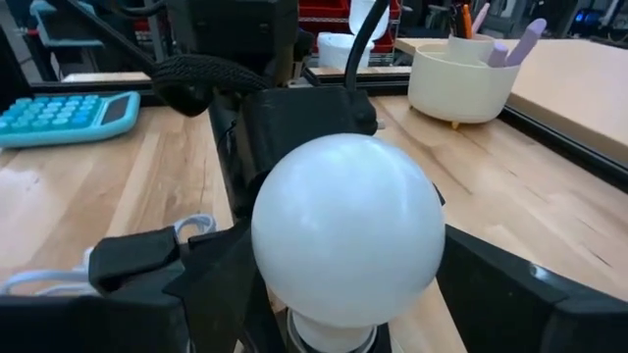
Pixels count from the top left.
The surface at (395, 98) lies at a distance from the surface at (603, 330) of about 50.6cm.
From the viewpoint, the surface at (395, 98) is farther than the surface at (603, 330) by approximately 47.4cm.
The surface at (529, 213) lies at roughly 30.0cm from the camera.
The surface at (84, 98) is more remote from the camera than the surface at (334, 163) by 32.7cm.
